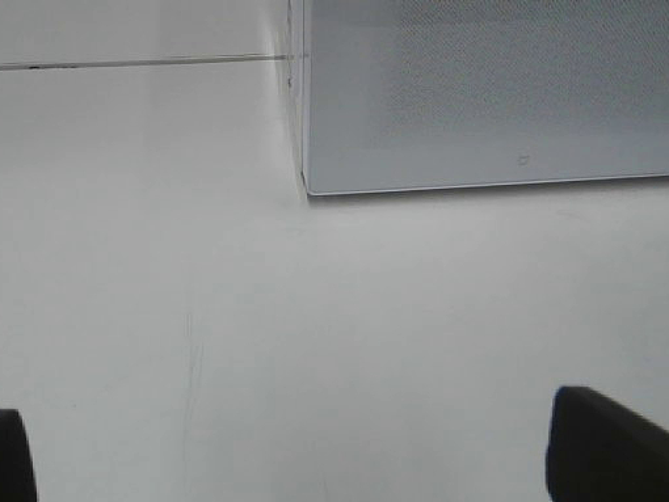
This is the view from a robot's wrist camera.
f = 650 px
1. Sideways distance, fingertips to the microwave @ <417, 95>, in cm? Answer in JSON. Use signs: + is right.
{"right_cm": 9.5}
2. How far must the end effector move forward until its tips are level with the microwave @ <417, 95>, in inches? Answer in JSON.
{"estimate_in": 15.1}
